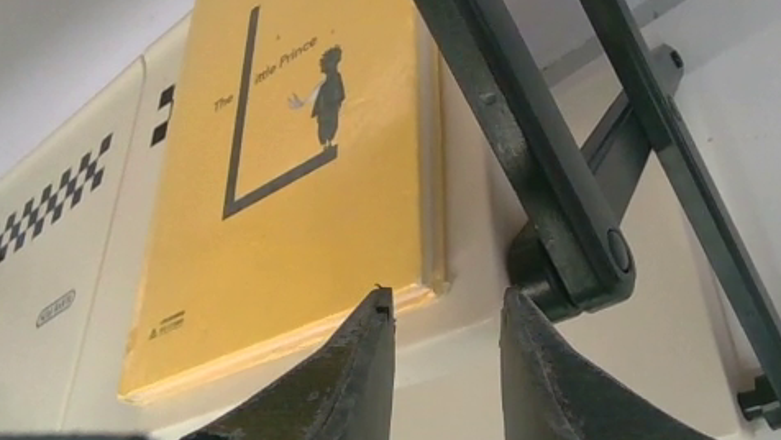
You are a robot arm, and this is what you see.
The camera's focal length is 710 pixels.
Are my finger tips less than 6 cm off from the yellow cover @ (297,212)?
no
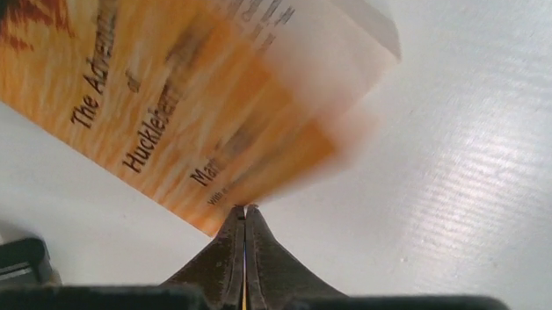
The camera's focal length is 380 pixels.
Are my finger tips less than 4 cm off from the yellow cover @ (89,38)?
no
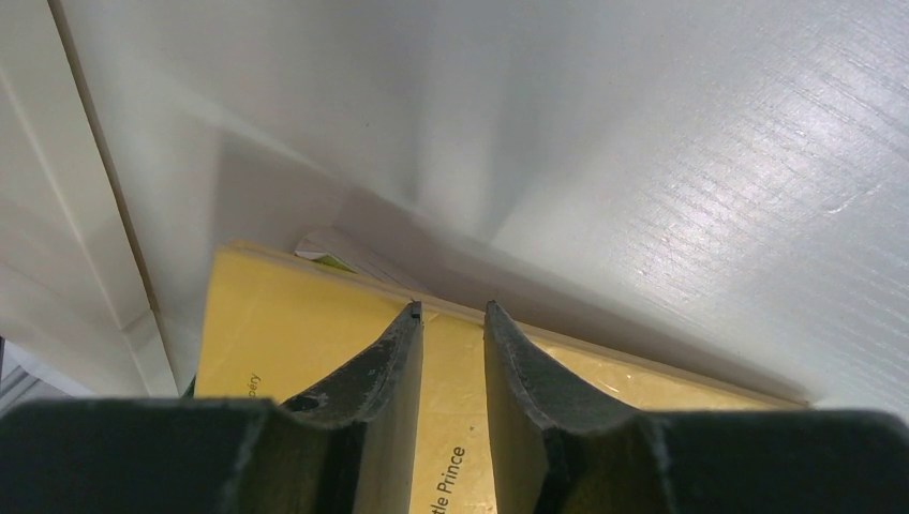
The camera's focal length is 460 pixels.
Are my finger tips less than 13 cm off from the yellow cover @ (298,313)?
yes
